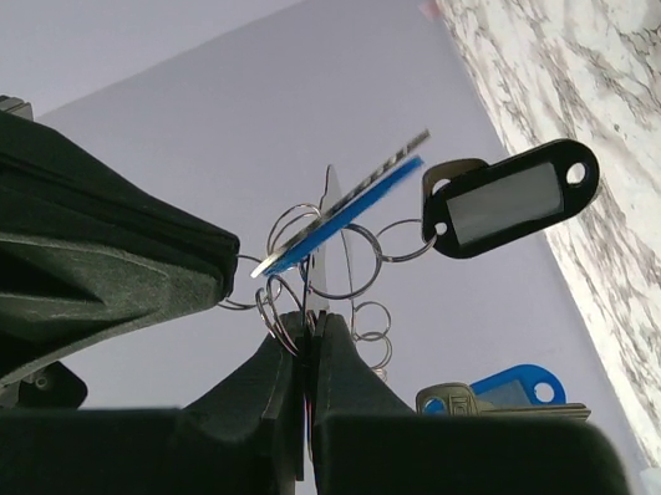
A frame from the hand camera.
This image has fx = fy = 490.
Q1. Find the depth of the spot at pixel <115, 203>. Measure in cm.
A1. It's 11.9 cm away.

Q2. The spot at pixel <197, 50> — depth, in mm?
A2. It's roughly 850 mm from the lens.

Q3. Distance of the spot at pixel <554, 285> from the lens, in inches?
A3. Roughly 27.4 in.

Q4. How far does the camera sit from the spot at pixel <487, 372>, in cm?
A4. Somewhere near 68.5 cm.

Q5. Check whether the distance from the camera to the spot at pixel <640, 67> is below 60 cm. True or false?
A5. True

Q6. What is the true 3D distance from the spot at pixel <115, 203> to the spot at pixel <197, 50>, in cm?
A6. I'd say 82.1 cm.

